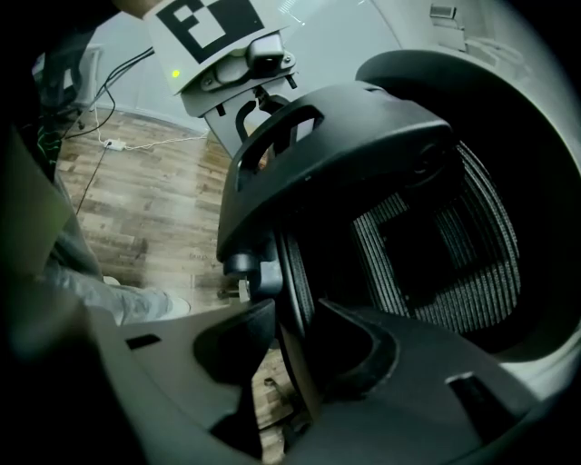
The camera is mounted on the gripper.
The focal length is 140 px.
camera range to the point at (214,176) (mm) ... 1164
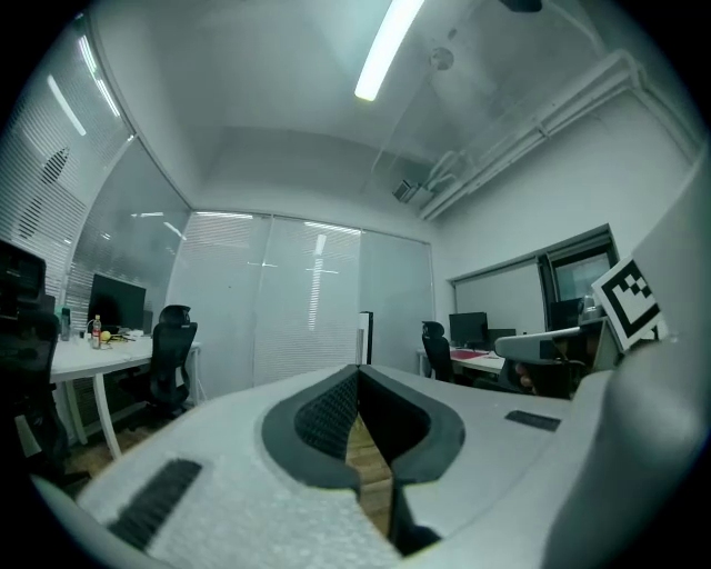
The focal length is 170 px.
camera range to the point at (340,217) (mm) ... 2222
